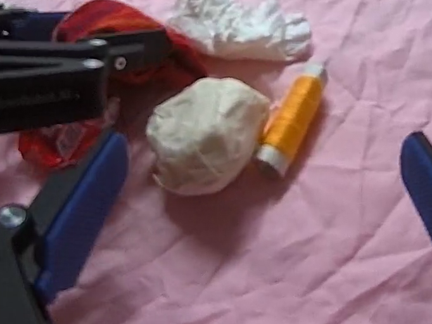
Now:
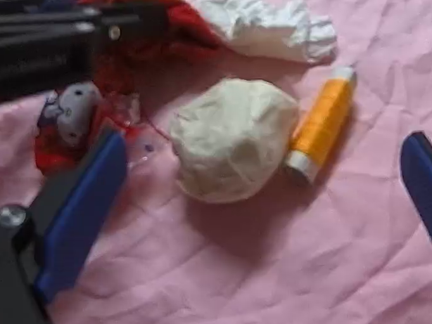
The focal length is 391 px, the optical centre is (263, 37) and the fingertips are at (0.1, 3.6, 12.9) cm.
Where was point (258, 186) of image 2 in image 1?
[228, 178]
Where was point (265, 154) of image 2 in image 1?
[232, 147]
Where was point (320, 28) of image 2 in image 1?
[295, 26]
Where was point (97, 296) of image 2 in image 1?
[81, 287]
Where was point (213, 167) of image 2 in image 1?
[183, 159]
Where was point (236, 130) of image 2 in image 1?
[204, 124]
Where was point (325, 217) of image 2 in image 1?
[296, 208]
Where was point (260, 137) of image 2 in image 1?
[227, 130]
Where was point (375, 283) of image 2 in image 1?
[345, 272]
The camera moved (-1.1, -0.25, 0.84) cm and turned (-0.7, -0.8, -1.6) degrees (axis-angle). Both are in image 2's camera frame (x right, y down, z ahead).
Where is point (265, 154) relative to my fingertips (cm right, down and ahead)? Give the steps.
Match in image 1: (232, 147)
Lens distortion: small
Without the rotation = (232, 147) rotated by (0.7, 0.8, 1.6) degrees = (235, 141)
Disparity in x = 235 − 265 = -30 px
Pixels from centre = 235 − 263 = -28 px
Depth = (focal length × move right − pixels from centre × move ahead) ÷ disparity = (391 × (-1.1) − (-28) × 0.84) ÷ (-30) = (-430.1 − (-23.52)) ÷ (-30) = -406.58 ÷ (-30) = 13.6 cm
Right of the camera ≈ 0.0 cm
Down from the camera ≈ 4.2 cm
From the fingertips = (right, down, depth) − fingertips = (0.0, 4.2, 13.6) − (0.1, 3.6, 12.9) = (-0.1, 0.6, 0.7) cm
Would the fingertips close on that exact spot? yes
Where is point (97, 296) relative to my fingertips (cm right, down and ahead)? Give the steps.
Match in image 1: (81, 287)
Lens distortion: too large to triangulate
Estimated depth ≈ 11.9 cm
Right of the camera ≈ -6.6 cm
Down from the camera ≈ 10.2 cm
From the fingertips = (right, down, depth) − fingertips = (-6.6, 10.2, 11.9) − (0.1, 3.6, 12.9) = (-6.7, 6.6, -1.0) cm
Would the fingertips close on that exact spot? no
